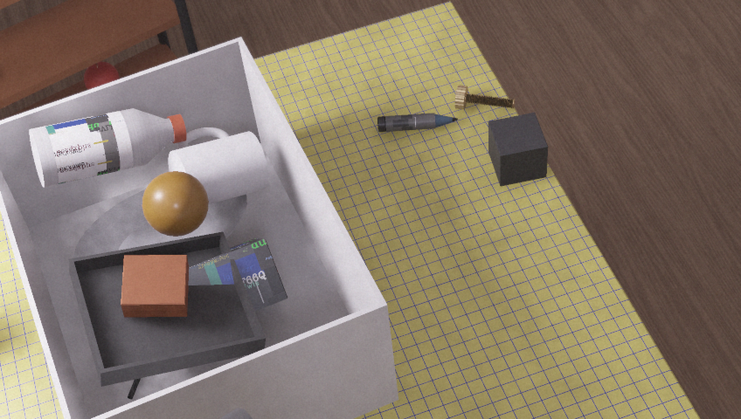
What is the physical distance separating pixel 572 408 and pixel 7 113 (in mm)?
1856

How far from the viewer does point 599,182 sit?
2.461 metres

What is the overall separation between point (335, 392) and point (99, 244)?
0.347m

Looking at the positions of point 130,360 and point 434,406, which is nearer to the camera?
point 130,360

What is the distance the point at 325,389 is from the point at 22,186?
17.58 inches

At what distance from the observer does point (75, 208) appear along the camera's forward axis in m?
1.426

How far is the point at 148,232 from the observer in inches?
53.60

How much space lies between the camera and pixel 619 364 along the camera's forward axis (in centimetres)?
124.6

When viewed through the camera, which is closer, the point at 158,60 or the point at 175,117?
the point at 175,117

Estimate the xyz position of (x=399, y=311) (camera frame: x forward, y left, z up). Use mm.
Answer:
(1308, -31, -109)

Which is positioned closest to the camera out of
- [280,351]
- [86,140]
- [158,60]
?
[280,351]

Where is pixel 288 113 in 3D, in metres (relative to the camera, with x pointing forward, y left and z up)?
(1.506, 0.101, 0.118)

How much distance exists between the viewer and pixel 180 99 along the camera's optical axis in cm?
137.2

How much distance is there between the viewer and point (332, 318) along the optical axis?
51.41 inches

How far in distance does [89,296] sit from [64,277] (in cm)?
19.4

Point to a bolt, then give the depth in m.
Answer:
[480,99], 1.471 m

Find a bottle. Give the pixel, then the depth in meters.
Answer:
(101, 144), 1.269 meters

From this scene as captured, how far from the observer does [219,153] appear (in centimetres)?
128.8

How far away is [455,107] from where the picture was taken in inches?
58.26
